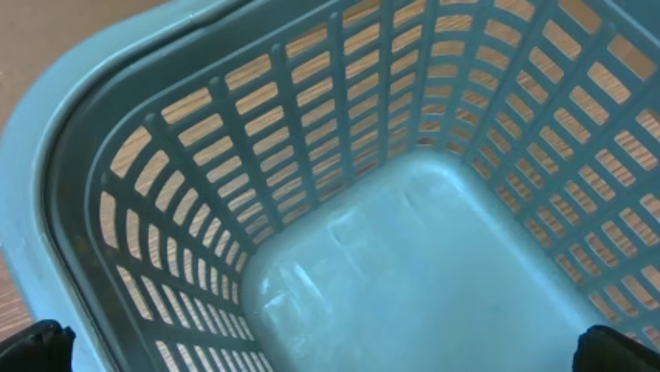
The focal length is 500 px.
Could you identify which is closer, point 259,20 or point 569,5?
point 259,20

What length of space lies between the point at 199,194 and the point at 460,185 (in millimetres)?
244

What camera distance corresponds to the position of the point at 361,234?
434 mm

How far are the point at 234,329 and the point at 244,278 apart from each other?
0.065m

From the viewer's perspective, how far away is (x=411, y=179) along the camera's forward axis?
45.1 cm

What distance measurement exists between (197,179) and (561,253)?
0.287 metres

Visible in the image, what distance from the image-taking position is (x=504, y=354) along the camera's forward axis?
1.302 feet

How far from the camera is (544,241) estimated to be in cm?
40.8

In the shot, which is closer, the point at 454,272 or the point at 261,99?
the point at 454,272

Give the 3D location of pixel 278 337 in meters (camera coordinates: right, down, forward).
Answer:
(-0.041, 0.120, 0.405)

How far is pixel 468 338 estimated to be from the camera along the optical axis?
15.82 inches

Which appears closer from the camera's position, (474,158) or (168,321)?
(168,321)

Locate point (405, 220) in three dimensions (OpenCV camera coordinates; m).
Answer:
(0.065, 0.030, 0.438)

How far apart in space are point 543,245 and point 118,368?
0.346m

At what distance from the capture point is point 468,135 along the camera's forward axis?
0.414m

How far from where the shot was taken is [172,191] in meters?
0.297

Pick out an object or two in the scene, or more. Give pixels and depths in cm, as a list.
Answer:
- basket (47, 183): 18.5 cm

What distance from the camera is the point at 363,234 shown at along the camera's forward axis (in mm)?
434
